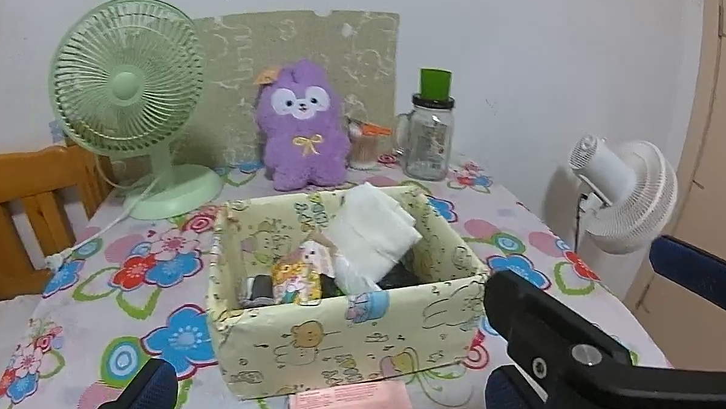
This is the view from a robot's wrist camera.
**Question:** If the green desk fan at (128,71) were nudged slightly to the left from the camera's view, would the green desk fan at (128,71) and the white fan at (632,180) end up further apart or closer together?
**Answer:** further apart

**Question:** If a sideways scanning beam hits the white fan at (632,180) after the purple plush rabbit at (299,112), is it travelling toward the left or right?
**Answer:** right

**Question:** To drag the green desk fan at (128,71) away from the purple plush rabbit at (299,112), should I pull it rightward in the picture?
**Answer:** no

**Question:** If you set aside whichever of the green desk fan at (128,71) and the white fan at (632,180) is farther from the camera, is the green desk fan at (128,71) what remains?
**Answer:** yes

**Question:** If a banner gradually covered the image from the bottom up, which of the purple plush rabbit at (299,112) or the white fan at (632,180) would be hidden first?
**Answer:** the white fan

